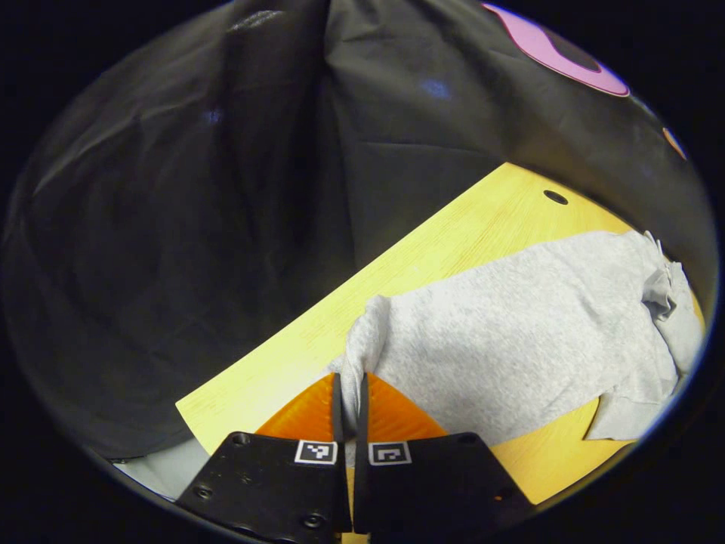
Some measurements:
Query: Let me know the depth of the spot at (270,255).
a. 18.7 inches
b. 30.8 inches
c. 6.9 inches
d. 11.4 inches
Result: a
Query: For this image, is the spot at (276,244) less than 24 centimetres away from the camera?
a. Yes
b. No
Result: b
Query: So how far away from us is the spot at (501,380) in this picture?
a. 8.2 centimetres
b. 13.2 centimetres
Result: b
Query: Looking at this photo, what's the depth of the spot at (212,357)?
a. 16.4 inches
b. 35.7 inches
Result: a
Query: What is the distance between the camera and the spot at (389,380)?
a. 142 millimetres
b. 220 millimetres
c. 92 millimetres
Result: a
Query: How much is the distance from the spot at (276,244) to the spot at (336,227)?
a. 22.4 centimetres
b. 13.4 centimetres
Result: a
